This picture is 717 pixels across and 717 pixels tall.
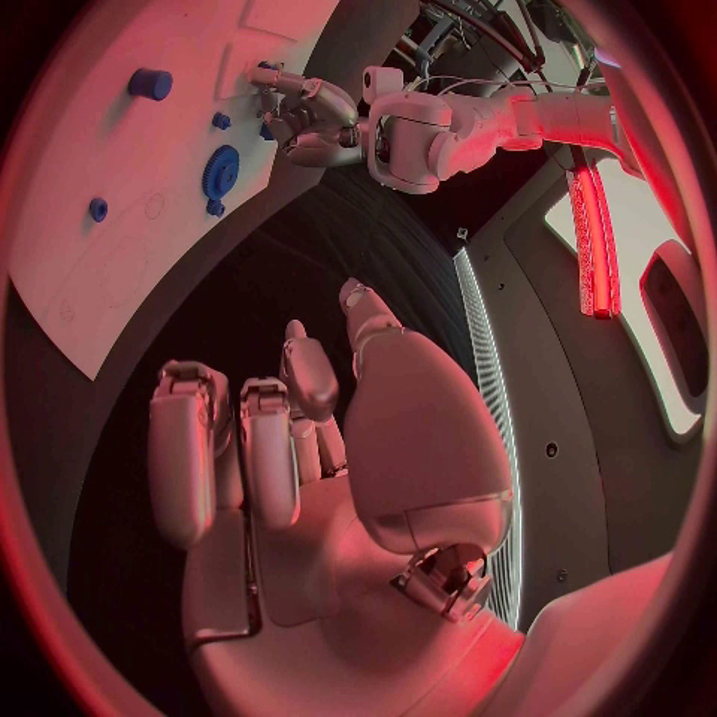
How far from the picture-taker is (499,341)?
5.160 feet

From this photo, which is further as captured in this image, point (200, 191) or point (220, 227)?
point (220, 227)

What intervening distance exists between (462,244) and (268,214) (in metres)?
3.34

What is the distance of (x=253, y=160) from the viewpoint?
244mm

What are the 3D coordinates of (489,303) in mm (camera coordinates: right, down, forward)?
(1485, -472, 1876)

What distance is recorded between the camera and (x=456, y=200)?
2.42 meters

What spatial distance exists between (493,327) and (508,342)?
25.9 centimetres

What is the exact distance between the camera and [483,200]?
2.24m

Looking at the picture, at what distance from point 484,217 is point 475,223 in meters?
0.17

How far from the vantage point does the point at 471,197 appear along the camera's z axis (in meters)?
2.29

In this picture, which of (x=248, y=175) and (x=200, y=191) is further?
(x=248, y=175)

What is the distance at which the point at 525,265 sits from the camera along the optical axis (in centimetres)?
152.7

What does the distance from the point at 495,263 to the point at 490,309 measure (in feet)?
1.98

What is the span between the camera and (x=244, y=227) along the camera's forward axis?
368 millimetres

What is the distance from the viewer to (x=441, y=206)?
256.9cm

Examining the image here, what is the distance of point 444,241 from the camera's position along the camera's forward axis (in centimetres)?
289.4

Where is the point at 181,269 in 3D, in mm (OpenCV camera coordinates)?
(-266, -110, 236)

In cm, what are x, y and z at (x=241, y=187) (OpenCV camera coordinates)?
(-18.5, -22.8, 26.0)

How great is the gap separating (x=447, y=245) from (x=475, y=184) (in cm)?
93.8

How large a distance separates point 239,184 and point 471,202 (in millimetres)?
3269
